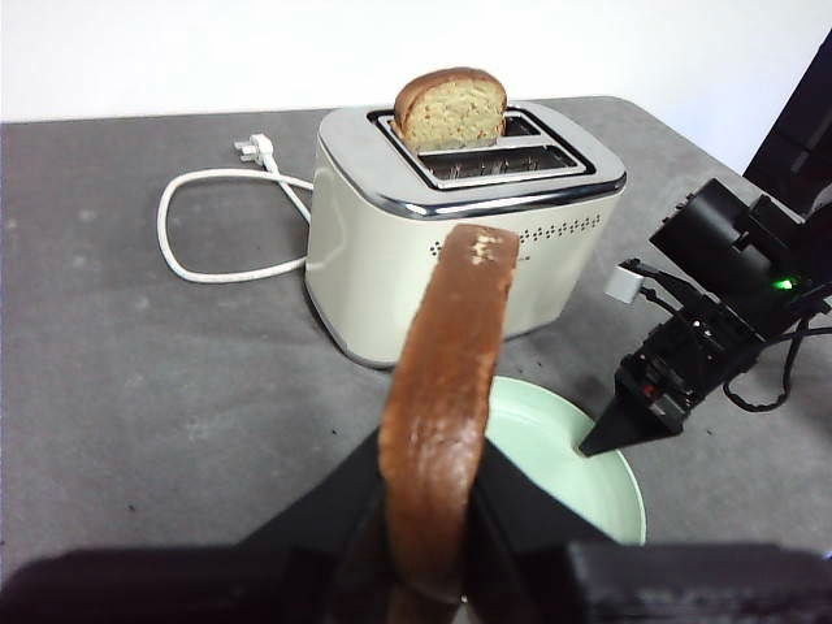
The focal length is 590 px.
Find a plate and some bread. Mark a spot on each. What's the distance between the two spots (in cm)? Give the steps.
Plate: at (536, 425), depth ≈ 48.2 cm
Bread: at (449, 109), depth ≈ 46.9 cm
Gap across the image ≈ 26.3 cm
Depth gap = 48.2 - 46.9 = 1.3 cm
Total distance = sqrt(gap across the image^2 + depth gap^2) = sqrt(26.3^2 + 1.3^2) = 26.3 cm
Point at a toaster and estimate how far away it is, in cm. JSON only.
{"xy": [547, 182], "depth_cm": 45.0}
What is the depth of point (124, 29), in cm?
66.9
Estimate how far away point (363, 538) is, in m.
0.085
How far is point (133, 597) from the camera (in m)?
0.052
